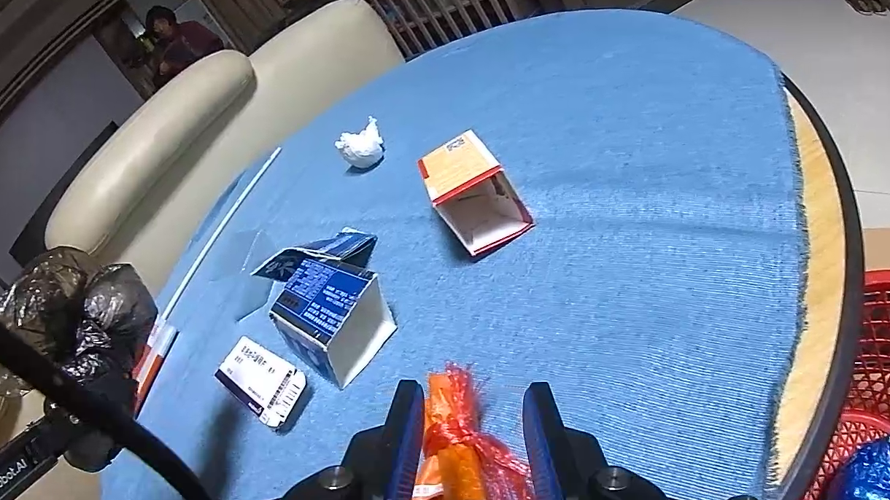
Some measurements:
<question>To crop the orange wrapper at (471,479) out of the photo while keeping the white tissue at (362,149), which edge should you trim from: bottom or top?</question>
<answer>bottom</answer>
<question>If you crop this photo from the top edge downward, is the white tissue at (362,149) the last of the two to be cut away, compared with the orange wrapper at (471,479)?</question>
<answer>no</answer>
